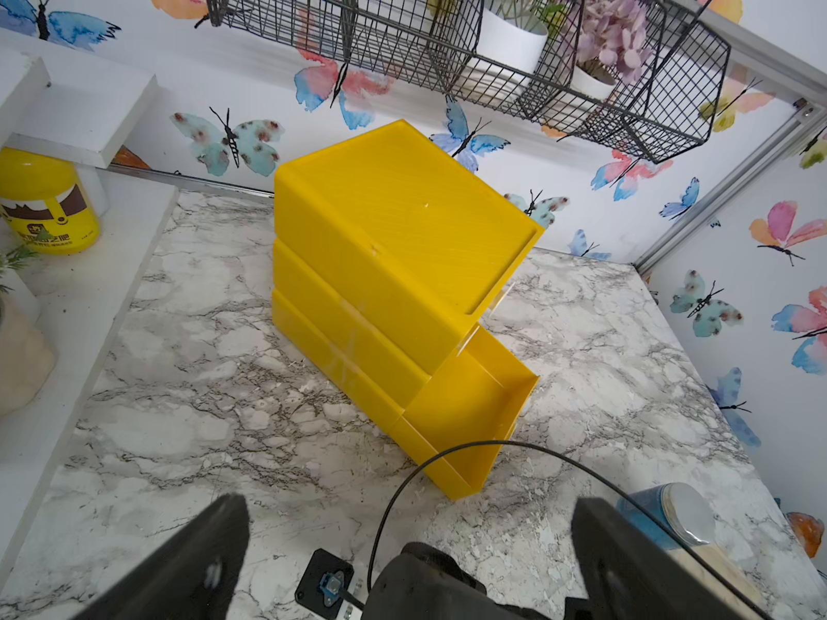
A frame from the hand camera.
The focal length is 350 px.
The approach-axis offset between the TCP and the potted plant near <3, 365> is 17.5 centimetres.
The potted plant near <3, 365> is positioned to the gripper's left.
